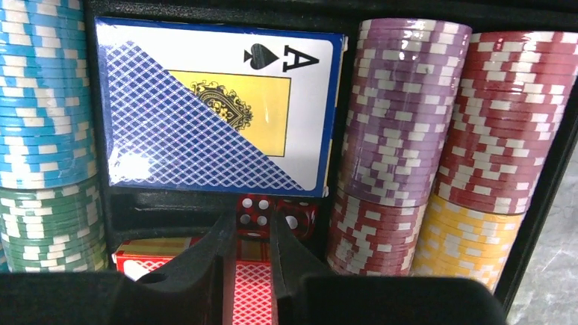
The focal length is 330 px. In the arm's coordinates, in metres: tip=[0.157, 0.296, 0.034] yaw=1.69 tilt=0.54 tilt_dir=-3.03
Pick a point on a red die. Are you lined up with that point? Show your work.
Red die: at (255, 205)
Where the gripper would land: (254, 218)
Gap right in the picture: about 0.001 m
Gap up in the picture: about 0.007 m
Picture right, in the arm's axes = (cos(yaw), sin(yaw)) = (cos(1.69), sin(1.69)) = (-0.119, 0.993)
Picture up, in the arm's axes = (-sin(yaw), cos(yaw)) = (-0.993, -0.119)
Move = gap right * picture right + gap up * picture up = 0.001 * (-0.119, 0.993) + 0.007 * (-0.993, -0.119) = (-0.007, 0.000) m
New position = tip + move = (0.157, 0.296) + (-0.007, 0.000) = (0.150, 0.296) m
Distance to move = sqrt((-0.007)^2 + 0.000^2) = 0.007 m
Lined up (within 0.02 m)? 0.007 < 0.02, so yes
